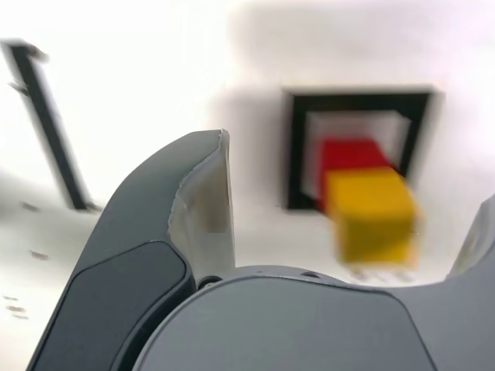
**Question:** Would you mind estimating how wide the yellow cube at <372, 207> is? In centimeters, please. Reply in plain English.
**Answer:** Best guess: 4.7 cm.

